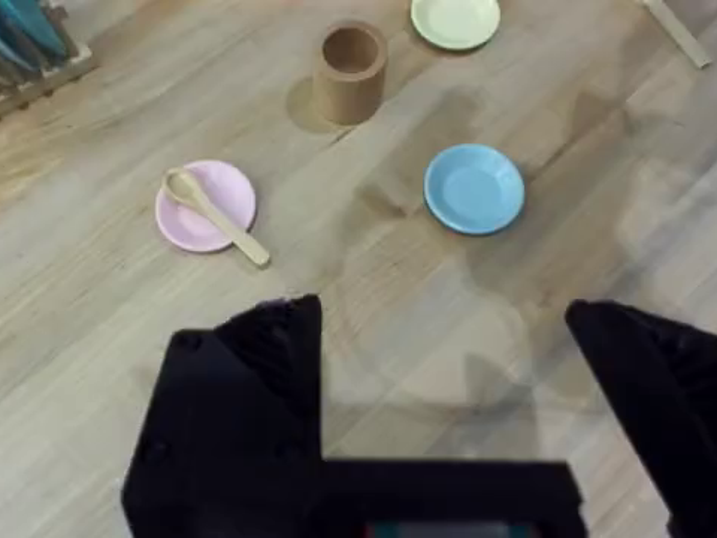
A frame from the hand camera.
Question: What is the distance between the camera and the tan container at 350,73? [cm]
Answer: The estimated depth of the tan container at 350,73 from the camera is 41.5 centimeters.

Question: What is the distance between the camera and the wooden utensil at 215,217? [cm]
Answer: The estimated depth of the wooden utensil at 215,217 from the camera is 41.5 centimeters.

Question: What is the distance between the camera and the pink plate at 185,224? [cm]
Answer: The estimated depth of the pink plate at 185,224 from the camera is 42.3 centimeters.

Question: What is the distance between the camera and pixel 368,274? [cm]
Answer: The estimated depth of pixel 368,274 from the camera is 42.4 centimeters.

